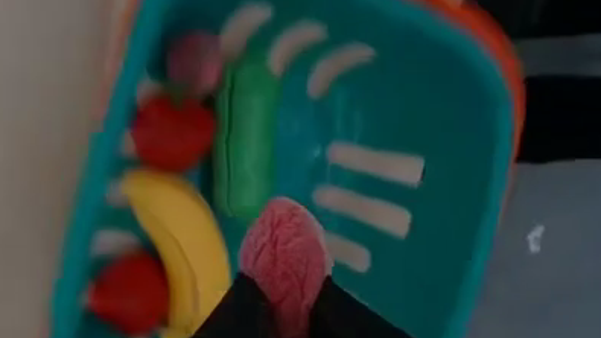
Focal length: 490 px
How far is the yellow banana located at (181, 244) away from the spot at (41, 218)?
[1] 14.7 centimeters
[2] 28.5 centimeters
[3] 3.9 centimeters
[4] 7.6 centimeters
[4]
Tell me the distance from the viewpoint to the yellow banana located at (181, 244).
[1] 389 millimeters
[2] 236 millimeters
[2]
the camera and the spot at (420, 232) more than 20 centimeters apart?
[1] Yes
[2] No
[1]
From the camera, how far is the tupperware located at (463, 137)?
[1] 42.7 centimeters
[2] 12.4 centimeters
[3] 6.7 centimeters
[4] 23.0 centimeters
[4]
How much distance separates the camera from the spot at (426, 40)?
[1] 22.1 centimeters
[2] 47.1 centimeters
[1]
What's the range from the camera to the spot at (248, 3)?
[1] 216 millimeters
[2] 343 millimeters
[1]
